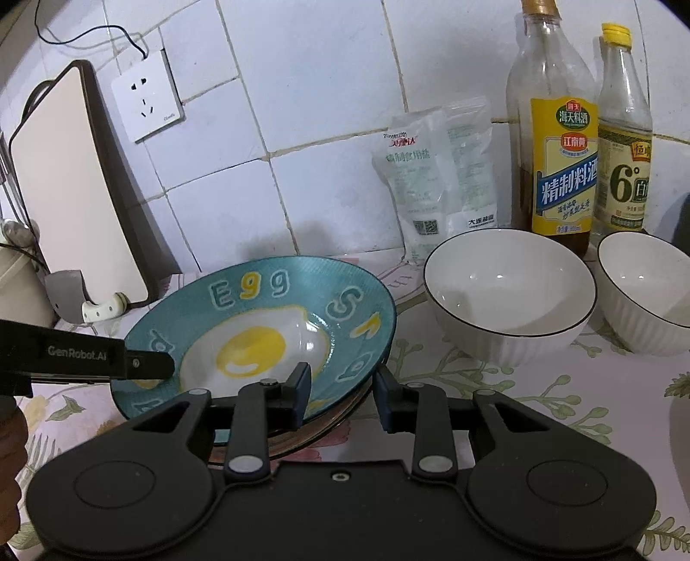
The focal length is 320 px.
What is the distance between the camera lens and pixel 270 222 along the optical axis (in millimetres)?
365

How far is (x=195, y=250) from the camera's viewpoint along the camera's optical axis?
0.40m

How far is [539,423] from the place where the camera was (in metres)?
0.07

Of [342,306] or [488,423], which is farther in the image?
[342,306]

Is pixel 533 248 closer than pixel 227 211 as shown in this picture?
Yes

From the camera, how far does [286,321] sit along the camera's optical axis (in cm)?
23.2

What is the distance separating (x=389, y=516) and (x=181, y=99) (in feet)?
1.28

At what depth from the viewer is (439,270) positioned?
219 millimetres

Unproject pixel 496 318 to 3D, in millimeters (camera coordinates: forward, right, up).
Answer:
(234, 126, -16)

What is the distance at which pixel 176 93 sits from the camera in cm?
26.8

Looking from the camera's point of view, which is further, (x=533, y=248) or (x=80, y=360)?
(x=533, y=248)

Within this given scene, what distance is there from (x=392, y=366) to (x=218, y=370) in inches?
4.84

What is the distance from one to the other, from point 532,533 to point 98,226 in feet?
1.60

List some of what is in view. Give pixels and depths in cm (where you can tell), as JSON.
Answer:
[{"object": "pink-rimmed dish", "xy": [323, 426]}, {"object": "salt bag", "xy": [436, 185], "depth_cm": 26.6}, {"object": "teal plate", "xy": [268, 310], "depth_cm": 24.0}, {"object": "wall socket", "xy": [147, 103], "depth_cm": 26.9}]

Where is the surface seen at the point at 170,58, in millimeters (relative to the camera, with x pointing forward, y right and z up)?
(240, -185, 263)

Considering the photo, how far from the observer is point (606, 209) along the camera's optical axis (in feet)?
0.78

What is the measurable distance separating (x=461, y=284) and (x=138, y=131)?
1.284ft

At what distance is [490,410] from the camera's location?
7.5cm
